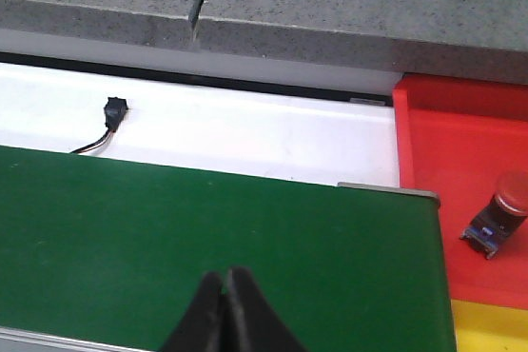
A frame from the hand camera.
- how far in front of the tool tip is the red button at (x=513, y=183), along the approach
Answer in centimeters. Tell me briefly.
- 24.1 centimeters more.
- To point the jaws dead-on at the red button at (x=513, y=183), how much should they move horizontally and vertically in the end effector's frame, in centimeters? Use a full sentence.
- The gripper should go 21.8 centimeters to the right and 5.8 centimeters down.
